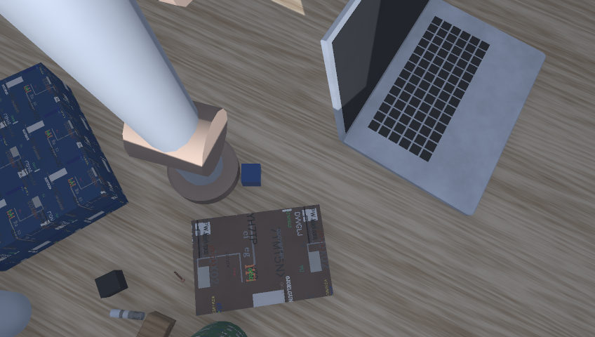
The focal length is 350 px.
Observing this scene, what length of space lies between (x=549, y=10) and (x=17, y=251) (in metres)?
0.98

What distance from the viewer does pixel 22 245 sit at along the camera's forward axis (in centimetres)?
45.0

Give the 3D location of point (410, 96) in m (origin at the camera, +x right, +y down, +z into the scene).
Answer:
(0.192, -0.122, 0.587)

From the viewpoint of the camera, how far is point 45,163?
1.501 feet

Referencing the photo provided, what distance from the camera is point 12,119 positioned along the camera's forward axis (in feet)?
1.55

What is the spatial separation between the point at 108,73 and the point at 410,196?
460 mm

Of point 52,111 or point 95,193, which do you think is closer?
point 95,193

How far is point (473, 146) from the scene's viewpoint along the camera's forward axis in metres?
0.57

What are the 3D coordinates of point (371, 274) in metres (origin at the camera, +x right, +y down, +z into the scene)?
(0.109, 0.157, 0.512)

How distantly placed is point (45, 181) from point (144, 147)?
19.4cm

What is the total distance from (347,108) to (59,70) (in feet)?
1.58

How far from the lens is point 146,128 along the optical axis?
11.61 inches

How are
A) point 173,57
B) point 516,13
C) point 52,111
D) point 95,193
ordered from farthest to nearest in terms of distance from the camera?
1. point 516,13
2. point 173,57
3. point 52,111
4. point 95,193

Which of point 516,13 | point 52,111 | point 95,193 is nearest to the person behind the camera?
point 95,193

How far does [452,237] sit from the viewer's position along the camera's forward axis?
1.753 feet

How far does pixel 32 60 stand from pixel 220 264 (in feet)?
1.56

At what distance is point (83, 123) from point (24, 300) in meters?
0.26

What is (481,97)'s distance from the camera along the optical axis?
0.59 metres

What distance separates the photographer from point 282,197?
1.767 ft

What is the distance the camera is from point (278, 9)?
2.095 ft

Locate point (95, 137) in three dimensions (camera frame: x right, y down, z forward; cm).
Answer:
(-31.9, -4.8, 54.6)

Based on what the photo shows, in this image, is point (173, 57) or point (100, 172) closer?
point (100, 172)

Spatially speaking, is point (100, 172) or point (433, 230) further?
point (433, 230)
